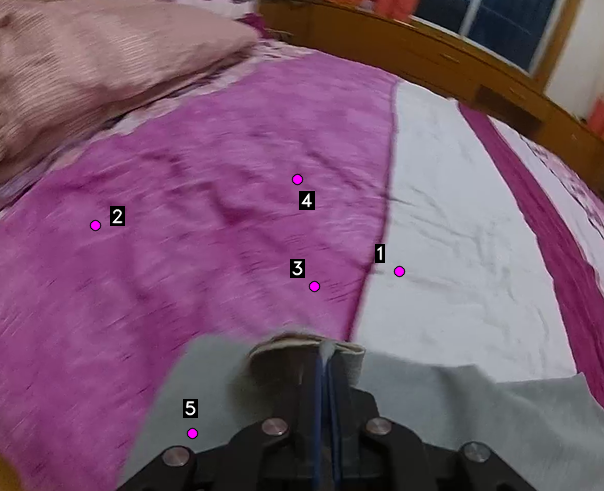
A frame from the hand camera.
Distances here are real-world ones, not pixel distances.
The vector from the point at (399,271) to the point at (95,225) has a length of 31.5 cm.
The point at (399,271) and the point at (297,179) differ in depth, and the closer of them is the point at (399,271).
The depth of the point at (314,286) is 26.7 cm.
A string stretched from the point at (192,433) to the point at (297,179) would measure 32.4 cm.
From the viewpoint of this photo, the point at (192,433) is 14.9 cm away.
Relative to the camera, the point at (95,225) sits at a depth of 26.6 cm.
